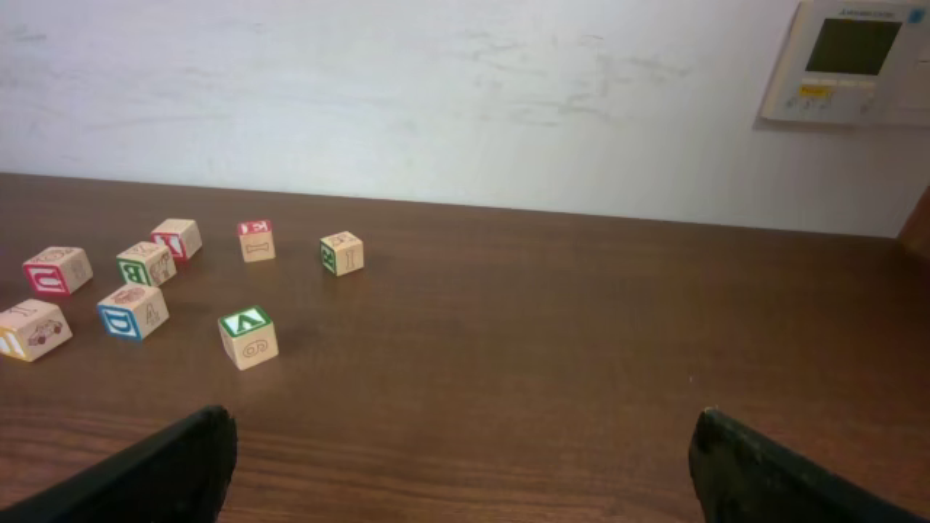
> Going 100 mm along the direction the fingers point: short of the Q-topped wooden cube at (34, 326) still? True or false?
True
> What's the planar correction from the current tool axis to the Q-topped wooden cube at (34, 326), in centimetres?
Aligning the claw with the Q-topped wooden cube at (34, 326) in the gripper frame takes 30.4 cm to the left and 10.9 cm down.
